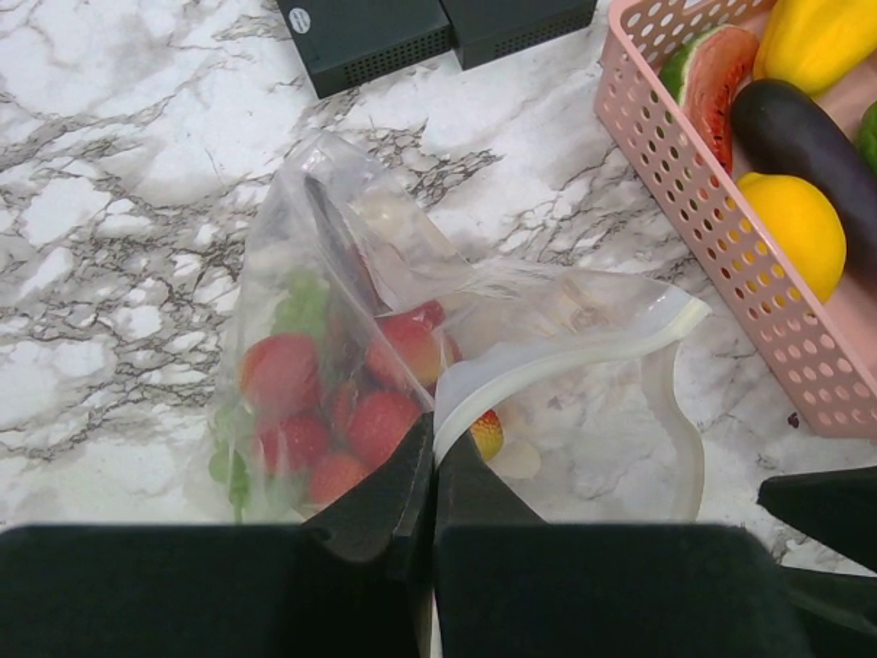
Which object has the larger distance to the gripper's fingertips, the dark eggplant or the basket seen at (848, 358)? Answer in JSON.
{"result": "dark eggplant"}

Are the robot's fingers to the right of the yellow lemon? Answer in JSON.
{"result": false}

In this image, would the basket seen at (848, 358) be right or left of the watermelon slice? Answer in JSON.
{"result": "right"}

The basket seen at (848, 358) remains still. In the picture, must the yellow lemon travel down or up to get to it? Answer in JSON.
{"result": "down"}

